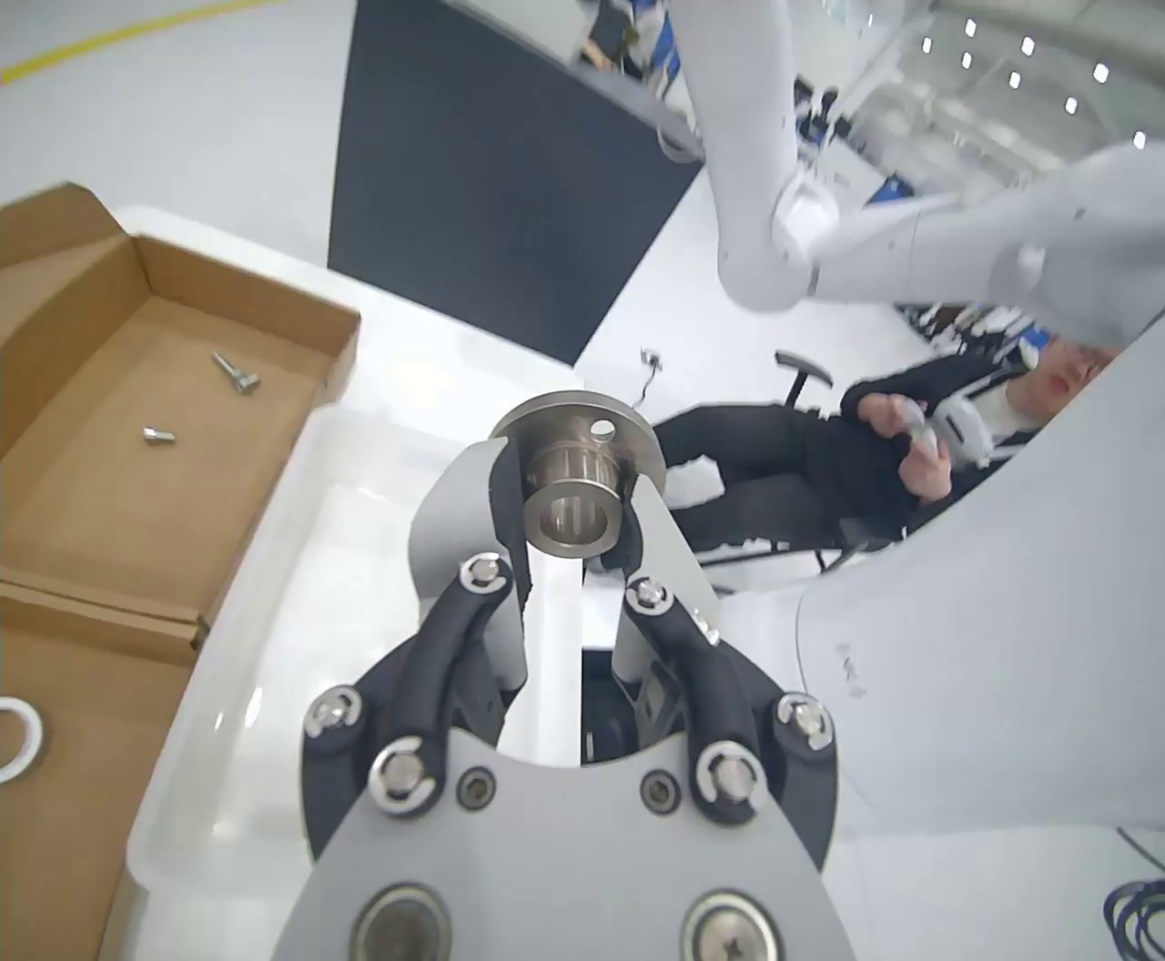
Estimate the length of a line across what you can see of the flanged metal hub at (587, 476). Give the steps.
Real size ≈ 5.0 cm
Edges: (559, 392), (611, 547)
Size in the image = sqrt((611 - 559)^2 + (547 - 392)^2) = 163 px
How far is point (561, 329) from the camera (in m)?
1.278
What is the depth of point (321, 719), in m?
0.069
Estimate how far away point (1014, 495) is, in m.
0.264
